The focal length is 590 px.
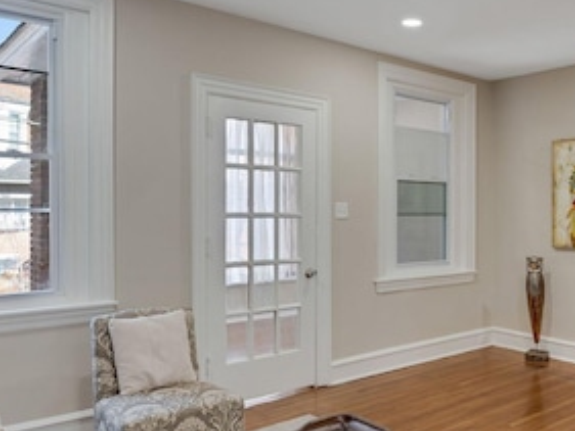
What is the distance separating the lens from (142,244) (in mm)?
3690

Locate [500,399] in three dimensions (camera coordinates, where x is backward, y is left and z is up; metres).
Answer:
(-3.84, -1.46, -1.27)

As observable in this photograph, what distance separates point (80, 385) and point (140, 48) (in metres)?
1.93

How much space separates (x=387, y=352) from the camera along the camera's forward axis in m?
4.70

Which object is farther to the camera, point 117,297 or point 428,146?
point 428,146

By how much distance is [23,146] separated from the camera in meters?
3.49

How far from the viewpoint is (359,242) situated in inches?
180

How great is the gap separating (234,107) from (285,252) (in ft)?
3.44

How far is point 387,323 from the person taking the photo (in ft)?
15.5

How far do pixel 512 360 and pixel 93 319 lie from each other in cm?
337

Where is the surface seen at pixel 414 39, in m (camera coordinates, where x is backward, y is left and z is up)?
(-4.27, -0.96, 1.31)

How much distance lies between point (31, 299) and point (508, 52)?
3636mm

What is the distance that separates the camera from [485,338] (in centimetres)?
538

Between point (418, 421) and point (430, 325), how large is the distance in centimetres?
156

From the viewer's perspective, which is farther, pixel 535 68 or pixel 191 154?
pixel 535 68

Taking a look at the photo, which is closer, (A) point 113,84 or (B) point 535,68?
(A) point 113,84

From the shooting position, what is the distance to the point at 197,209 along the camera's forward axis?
3853mm

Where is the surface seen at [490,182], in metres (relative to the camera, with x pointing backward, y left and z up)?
(-5.39, -1.95, 0.31)

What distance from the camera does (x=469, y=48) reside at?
4.37m

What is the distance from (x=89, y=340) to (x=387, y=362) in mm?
2256

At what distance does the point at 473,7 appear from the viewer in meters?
3.50
